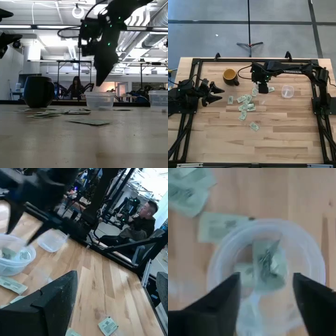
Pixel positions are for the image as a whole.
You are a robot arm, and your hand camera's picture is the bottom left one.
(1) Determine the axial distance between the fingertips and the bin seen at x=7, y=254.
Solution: 214 mm
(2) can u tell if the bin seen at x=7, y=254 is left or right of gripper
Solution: left
